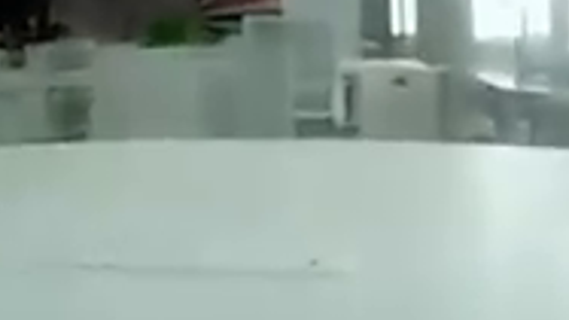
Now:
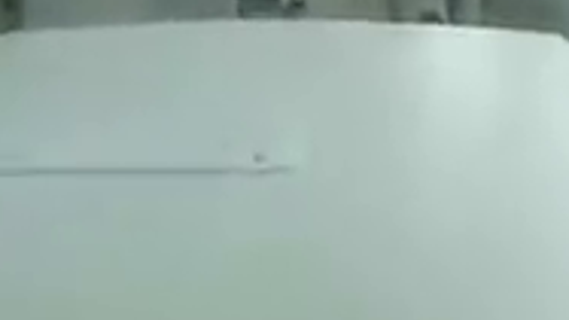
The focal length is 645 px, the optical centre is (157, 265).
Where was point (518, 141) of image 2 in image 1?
[559, 248]
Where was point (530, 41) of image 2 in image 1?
out of view
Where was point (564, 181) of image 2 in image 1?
out of view
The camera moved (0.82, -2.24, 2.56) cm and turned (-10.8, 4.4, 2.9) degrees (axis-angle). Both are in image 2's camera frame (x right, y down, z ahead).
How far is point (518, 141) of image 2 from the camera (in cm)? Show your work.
Same point in image 1: (559, 248)
Lens distortion: too large to triangulate
Depth by eye ≈ 48.3 cm
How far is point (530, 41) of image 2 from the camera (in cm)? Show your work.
Same point in image 1: out of view, so can't triangulate
Depth by eye ≈ 84.5 cm
